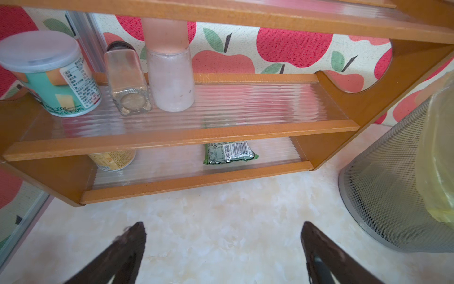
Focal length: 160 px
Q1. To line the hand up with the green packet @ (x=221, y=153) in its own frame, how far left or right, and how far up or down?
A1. left: 0.2 in; down: 3.7 in

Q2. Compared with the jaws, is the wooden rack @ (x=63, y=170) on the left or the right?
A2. left

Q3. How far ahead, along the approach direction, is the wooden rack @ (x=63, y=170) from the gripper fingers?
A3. 5.1 in

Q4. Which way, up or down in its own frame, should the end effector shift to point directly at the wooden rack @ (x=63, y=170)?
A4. down

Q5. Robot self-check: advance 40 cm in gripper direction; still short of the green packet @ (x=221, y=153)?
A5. nope

